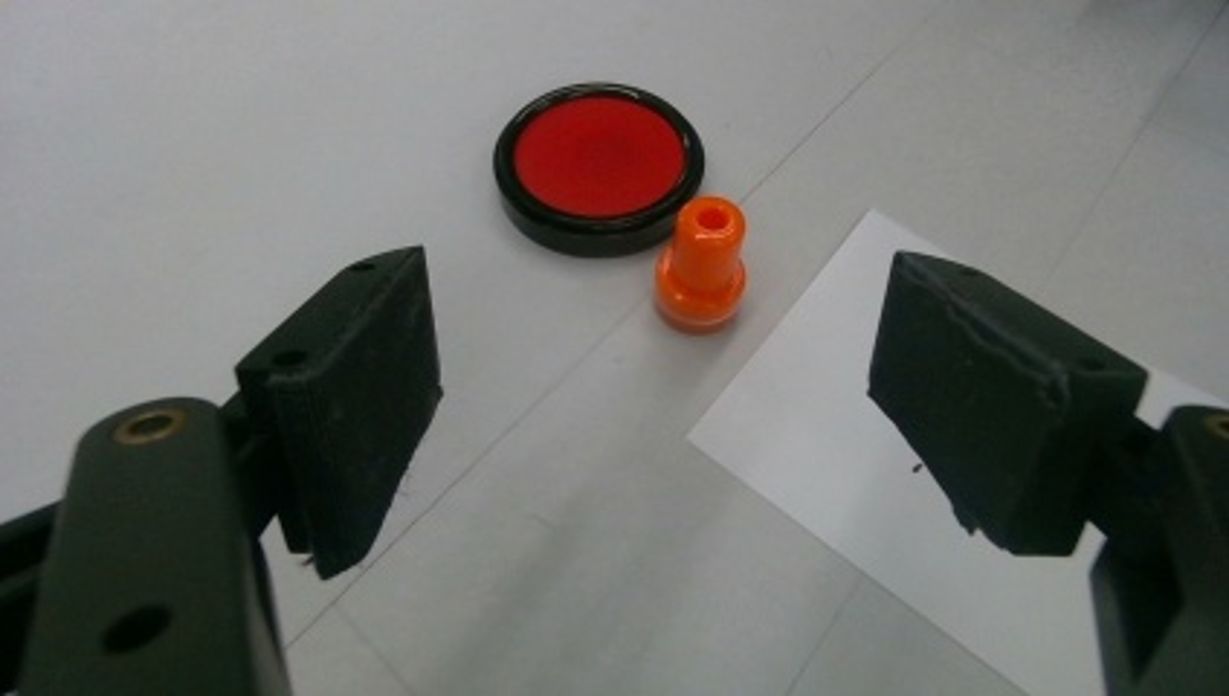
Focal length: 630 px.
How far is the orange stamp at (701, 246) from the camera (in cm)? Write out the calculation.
Actual size: about 3.9 cm
Edge pixels: (701, 195), (701, 332)
Size in pixels = 332 - 195 = 137 px
Distance = focal length * actual size / size in pixels = 630 * 3.9 / 137 = 17.9 cm
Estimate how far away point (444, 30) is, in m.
0.25
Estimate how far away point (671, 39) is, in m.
0.25
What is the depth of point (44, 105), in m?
0.23
